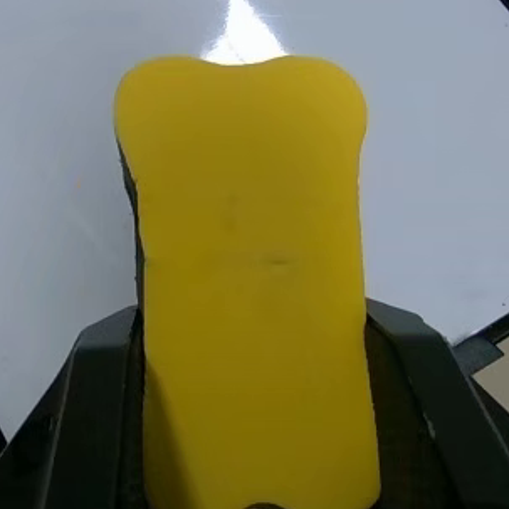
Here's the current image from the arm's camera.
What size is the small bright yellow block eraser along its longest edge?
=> Approx. 6.1 cm.
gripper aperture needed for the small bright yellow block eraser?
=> Approx. 3.0 cm.
